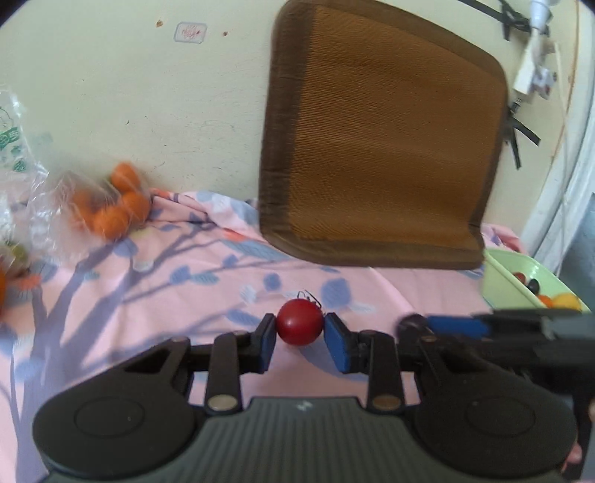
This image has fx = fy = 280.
Work out how far pixel x=241, y=291 is from the camera's viewpoint. In millimetres, please.
=> 216
Tell me if pixel x=241, y=227 is beyond 570 mm from the camera. Answer yes or no.
=> no
In three-dimensional space, how far apart are pixel x=241, y=227 and pixel x=241, y=291? In millimetres, please.
=> 105
How far off is pixel x=220, y=182 from pixel x=306, y=74? In millimetres, please.
=> 164
Looking at this photo, what's the depth of pixel x=220, y=111? In millimetres, please.
=> 271
I'm trying to figure out how much farther back pixel x=220, y=182 is than pixel x=234, y=282. Any idea? In millimetres, please.
=> 96
